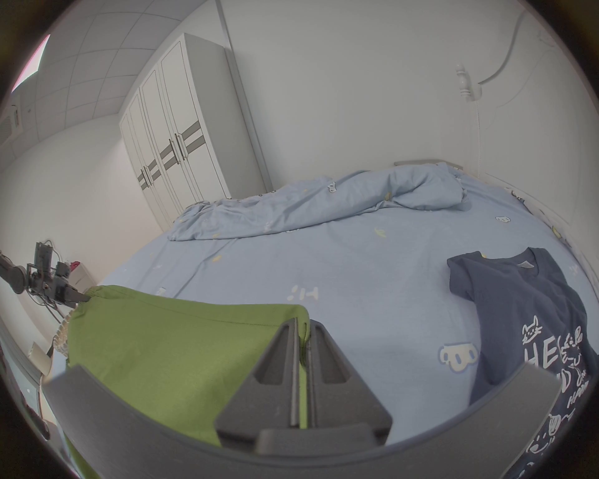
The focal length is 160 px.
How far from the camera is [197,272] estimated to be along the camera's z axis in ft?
1.268

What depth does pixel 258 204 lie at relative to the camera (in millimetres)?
608

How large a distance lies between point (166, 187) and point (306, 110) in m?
1.517

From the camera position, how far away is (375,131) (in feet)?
3.350

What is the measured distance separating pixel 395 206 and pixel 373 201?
0.070 metres

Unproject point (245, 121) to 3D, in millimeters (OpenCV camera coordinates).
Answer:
(-493, -1093, 1248)

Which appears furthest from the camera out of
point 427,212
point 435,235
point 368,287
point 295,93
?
point 295,93

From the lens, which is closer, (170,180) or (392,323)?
(392,323)

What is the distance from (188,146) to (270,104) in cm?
76.4

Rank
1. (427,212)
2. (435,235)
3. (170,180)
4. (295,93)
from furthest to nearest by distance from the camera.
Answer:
(170,180) → (295,93) → (427,212) → (435,235)

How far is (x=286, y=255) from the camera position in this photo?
0.359 meters

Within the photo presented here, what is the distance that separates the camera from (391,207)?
43.9cm

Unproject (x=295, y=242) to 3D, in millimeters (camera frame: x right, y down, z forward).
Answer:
(-9, 6, 402)

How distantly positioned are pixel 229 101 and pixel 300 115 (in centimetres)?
63.4

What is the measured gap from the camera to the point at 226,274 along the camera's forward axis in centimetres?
34.8

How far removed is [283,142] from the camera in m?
1.288

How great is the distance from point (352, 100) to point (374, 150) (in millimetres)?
423

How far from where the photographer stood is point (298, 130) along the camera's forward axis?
119.7 centimetres

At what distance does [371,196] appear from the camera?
43.9 cm

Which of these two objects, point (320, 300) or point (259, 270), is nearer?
point (320, 300)

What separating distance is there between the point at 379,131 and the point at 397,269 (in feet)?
4.098

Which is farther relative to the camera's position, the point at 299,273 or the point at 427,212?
the point at 427,212

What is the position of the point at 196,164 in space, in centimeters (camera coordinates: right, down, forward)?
(-80.7, -59.3, 107.4)
